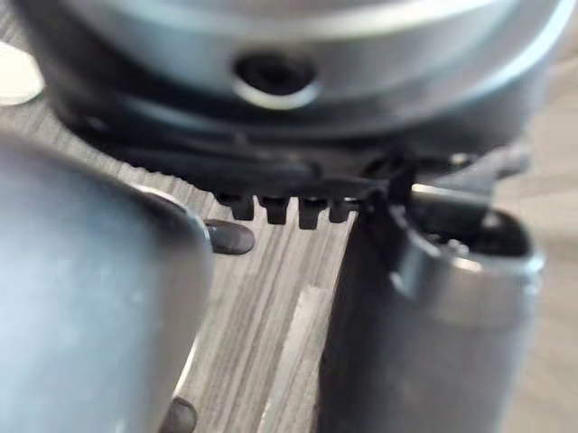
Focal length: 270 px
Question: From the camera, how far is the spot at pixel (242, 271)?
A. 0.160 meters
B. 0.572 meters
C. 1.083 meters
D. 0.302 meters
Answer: B. 0.572 meters

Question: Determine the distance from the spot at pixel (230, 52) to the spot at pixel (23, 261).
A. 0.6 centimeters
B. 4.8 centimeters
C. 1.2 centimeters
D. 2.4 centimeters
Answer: B. 4.8 centimeters

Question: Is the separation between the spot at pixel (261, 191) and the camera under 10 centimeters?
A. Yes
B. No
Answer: A. Yes

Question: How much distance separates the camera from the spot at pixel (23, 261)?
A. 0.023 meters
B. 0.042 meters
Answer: B. 0.042 meters

